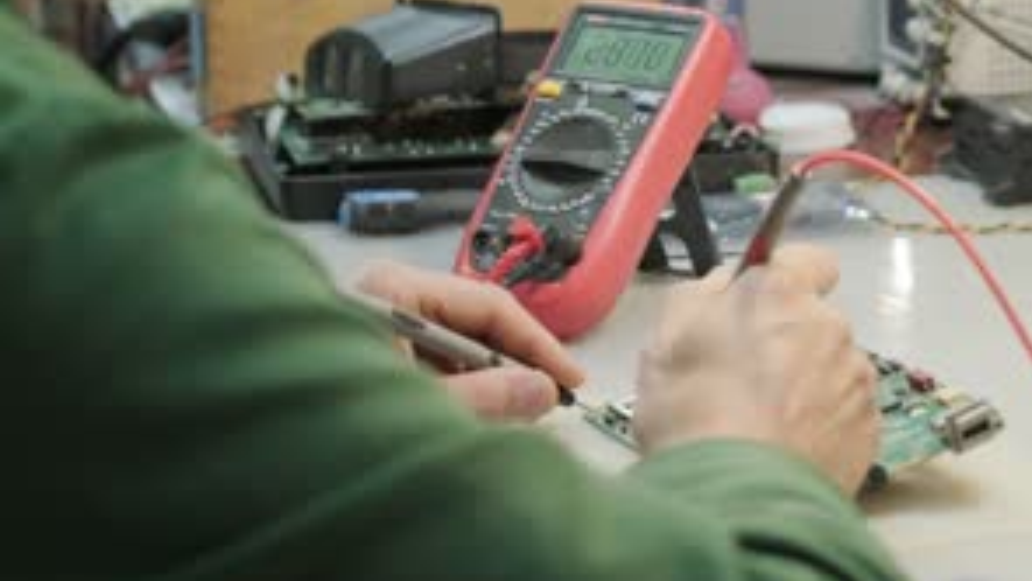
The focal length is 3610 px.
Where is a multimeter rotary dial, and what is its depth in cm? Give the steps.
Pixel: (568, 159)
Edge pixels: (516, 190), (620, 131)
Span in pixels = sqrt((620 - 516)^2 + (190 - 131)^2) = 120 px
Real span ≈ 6.0 cm
Depth = focal length * real span / span in pixels = 3610 * 6.0 / 120 = 180.5 cm
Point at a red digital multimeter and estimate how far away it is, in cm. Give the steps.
Pixel: (596, 159)
Edge pixels: (522, 302), (680, 8)
Span in pixels = sqrt((680 - 522)^2 + (302 - 8)^2) = 334 px
Real span ≈ 16.5 cm
Depth = focal length * real span / span in pixels = 3610 * 16.5 / 334 = 178.3 cm
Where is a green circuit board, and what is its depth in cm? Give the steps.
Pixel: (904, 421)
Edge pixels: (585, 418), (1002, 418)
Span in pixels = 1002 - 585 = 417 px
Real span ≈ 17.7 cm
Depth = focal length * real span / span in pixels = 3610 * 17.7 / 417 = 153.2 cm
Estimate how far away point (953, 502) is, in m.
1.514
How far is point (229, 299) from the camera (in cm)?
107.3
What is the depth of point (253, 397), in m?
1.066
